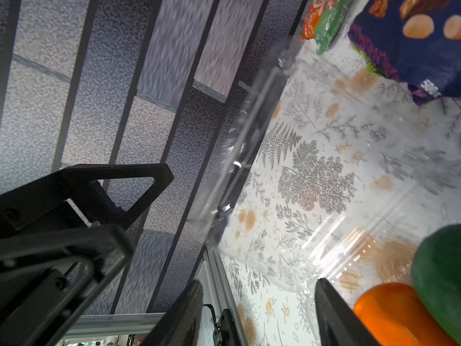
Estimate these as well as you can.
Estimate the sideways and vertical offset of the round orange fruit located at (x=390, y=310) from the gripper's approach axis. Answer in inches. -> Move the gripper 3.3 in to the right and 1.5 in down.
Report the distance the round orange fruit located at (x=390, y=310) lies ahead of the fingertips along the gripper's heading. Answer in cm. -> It's 1.5 cm.
